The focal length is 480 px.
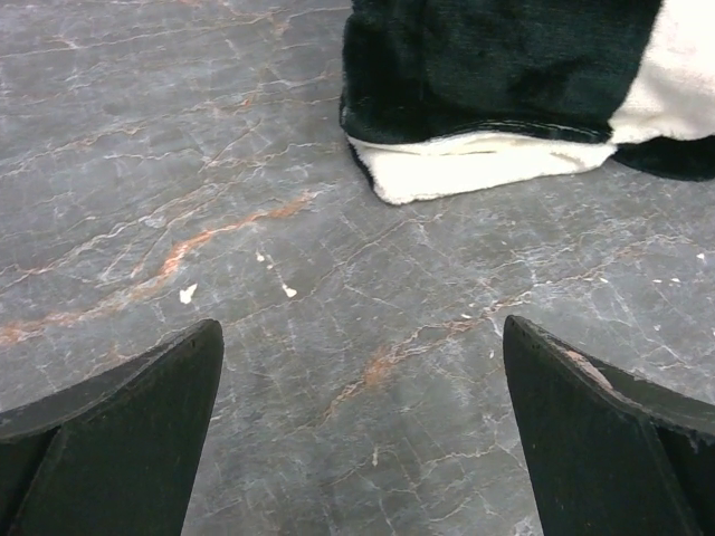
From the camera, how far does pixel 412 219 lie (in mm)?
260

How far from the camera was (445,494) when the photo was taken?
7.43 inches

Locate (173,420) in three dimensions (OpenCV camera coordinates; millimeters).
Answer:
(-43, 35, 112)

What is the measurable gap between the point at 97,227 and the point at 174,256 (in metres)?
0.044

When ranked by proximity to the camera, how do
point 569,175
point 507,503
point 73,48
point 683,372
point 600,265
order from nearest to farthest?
1. point 507,503
2. point 683,372
3. point 600,265
4. point 569,175
5. point 73,48

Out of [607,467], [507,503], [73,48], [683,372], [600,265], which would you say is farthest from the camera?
[73,48]

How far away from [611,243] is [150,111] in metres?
0.277

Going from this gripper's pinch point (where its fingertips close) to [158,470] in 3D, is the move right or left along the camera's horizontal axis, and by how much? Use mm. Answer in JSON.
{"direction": "left", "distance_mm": 44}

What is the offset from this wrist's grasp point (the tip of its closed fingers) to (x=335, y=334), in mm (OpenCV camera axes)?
(-11, 11, 73)

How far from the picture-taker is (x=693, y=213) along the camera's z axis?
0.276 m

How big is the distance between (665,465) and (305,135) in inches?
10.07

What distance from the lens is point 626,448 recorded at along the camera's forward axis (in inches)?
3.11

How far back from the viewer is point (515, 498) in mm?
189

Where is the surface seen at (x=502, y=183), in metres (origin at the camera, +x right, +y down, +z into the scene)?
(0.083, -0.048, 0.275)

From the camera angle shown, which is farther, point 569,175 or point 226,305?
point 569,175

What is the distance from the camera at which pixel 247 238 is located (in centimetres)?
24.6

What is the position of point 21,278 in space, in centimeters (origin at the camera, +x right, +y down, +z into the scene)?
(-15.6, 0.5, 22.7)

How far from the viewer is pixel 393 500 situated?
18.6cm

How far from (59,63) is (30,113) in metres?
0.047

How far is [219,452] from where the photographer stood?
0.192 meters

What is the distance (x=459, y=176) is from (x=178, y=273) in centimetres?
15.4

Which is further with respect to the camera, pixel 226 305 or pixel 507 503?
pixel 226 305

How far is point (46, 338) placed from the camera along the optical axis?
8.35 inches

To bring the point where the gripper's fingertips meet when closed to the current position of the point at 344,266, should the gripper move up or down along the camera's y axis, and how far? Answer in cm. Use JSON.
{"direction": "up", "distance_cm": 2.0}

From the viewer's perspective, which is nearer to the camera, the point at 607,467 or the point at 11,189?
the point at 607,467

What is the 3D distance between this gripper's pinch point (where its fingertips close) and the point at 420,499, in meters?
0.084

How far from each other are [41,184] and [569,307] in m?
0.279
